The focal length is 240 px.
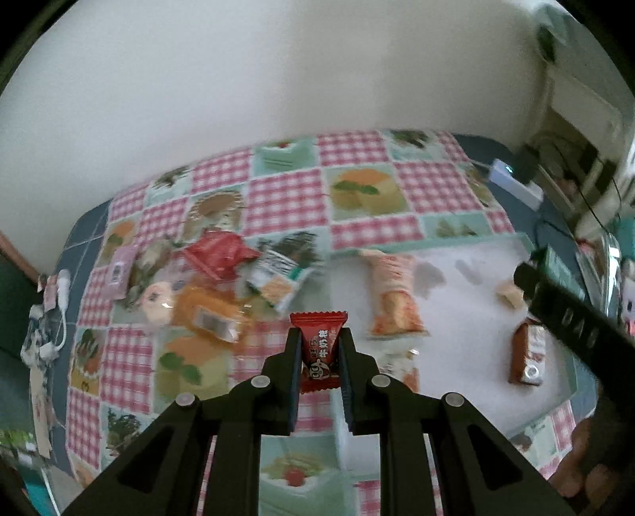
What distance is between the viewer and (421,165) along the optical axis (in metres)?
0.365

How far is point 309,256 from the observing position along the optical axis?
0.300 meters

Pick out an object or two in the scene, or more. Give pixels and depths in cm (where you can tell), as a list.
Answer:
- brown packet [528,353]
- small red candy packet [320,349]: 11.2 cm
- orange-pink packet [393,294]: 21.6 cm
- white charger cable [60,302]
- tray [468,254]: 26.9 cm
- small pale snack [510,294]: 21.8 cm

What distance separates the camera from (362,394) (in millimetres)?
74

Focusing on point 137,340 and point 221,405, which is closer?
point 221,405

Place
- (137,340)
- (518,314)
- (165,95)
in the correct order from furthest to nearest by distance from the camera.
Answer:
(165,95), (137,340), (518,314)

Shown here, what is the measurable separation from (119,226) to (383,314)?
21.02 inches

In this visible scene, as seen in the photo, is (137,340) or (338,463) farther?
(137,340)

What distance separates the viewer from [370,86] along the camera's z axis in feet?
1.138

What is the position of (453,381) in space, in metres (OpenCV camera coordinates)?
(0.139, 0.110, 0.202)

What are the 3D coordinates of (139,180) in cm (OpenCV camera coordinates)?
(-43.8, -23.0, 45.8)

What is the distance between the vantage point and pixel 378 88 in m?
0.349

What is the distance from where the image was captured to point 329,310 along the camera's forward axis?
25.6 cm

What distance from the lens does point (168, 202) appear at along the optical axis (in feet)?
1.291

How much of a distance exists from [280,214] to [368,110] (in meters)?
0.280

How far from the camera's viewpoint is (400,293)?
215mm

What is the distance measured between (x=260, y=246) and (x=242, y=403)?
268 millimetres

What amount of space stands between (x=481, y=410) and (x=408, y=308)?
14.2cm
